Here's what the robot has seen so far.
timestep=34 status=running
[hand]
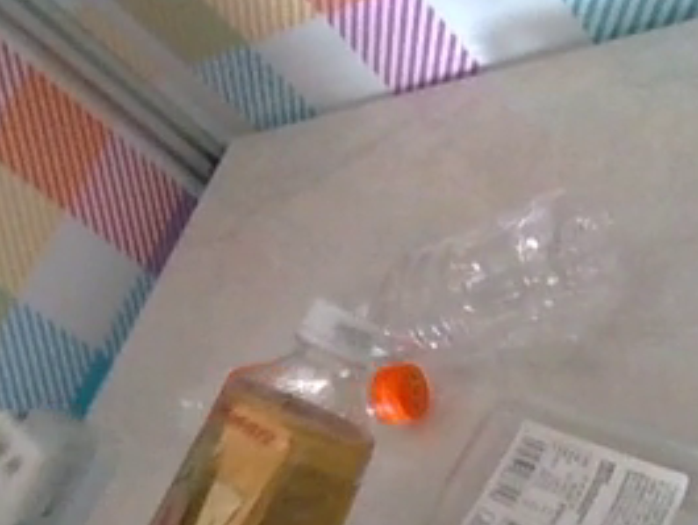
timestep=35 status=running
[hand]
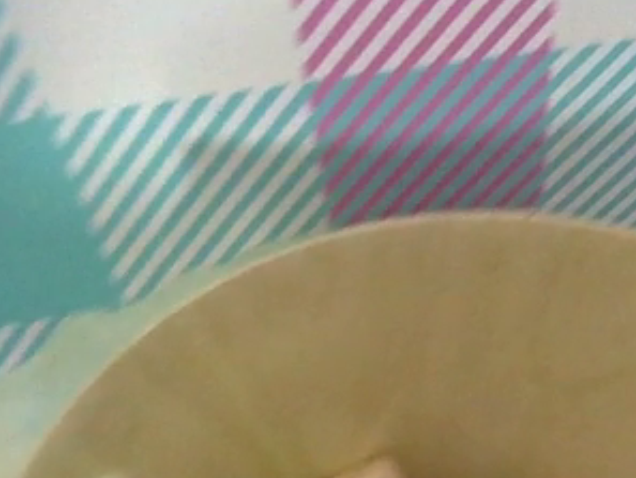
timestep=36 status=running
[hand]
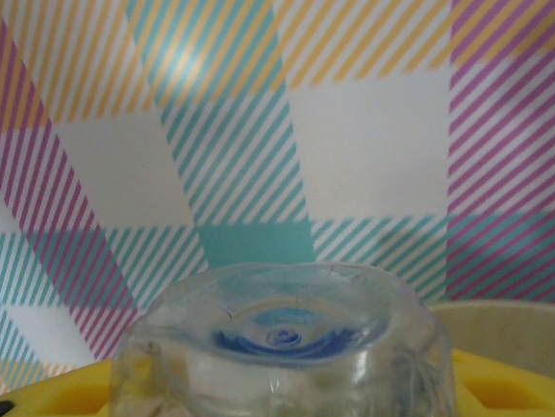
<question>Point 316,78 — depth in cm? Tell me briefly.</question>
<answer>21.2 cm.</answer>
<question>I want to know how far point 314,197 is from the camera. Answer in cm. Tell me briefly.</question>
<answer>About 24.7 cm.</answer>
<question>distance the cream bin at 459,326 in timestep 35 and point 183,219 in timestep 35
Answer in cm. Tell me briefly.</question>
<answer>approx 11.2 cm</answer>
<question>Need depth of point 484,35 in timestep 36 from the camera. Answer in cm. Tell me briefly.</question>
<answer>Point 484,35 in timestep 36 sits about 18.2 cm away.</answer>
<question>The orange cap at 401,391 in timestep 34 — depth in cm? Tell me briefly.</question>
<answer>52.5 cm or so.</answer>
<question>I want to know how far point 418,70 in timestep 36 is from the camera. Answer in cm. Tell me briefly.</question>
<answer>19.7 cm or so.</answer>
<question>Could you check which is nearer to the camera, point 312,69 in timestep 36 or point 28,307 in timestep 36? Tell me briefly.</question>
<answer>point 312,69 in timestep 36</answer>
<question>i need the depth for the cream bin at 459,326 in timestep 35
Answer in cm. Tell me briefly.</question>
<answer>30.9 cm.</answer>
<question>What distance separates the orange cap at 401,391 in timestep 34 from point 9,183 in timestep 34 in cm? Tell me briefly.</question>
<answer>My estimate is 46.7 cm.</answer>
